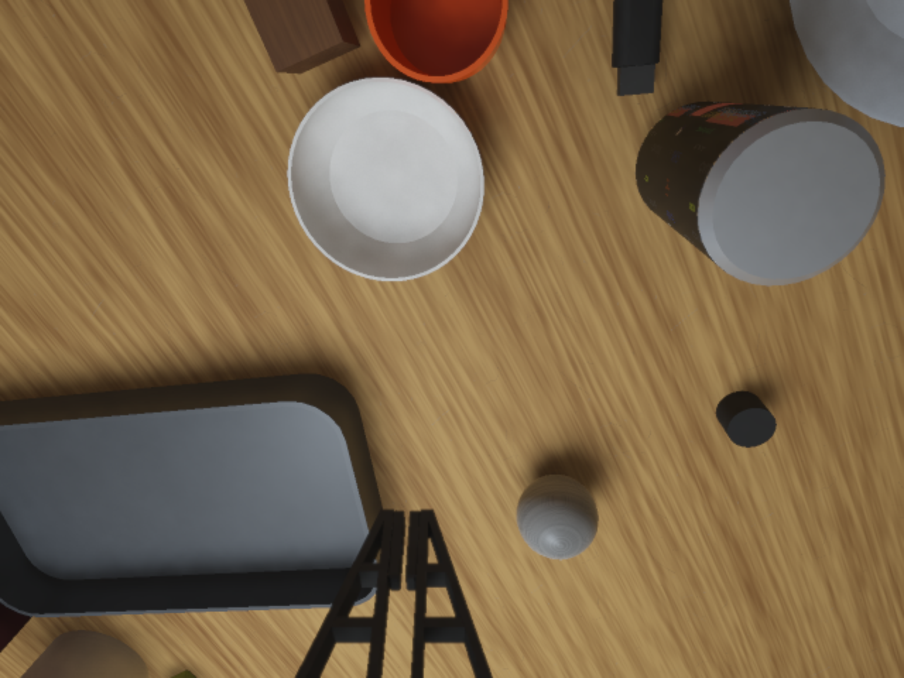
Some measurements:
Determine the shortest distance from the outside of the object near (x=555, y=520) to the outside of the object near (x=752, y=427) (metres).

About 0.10 metres.

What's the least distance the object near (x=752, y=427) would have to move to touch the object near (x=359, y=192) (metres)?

About 0.20 metres.

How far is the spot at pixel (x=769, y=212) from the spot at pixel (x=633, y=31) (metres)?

About 0.13 metres.

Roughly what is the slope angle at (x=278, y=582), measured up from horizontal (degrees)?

About 90°.

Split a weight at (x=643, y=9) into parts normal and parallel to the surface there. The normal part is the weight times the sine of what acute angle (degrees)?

About 90°.

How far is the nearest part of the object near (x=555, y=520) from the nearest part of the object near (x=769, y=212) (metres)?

About 0.18 metres.

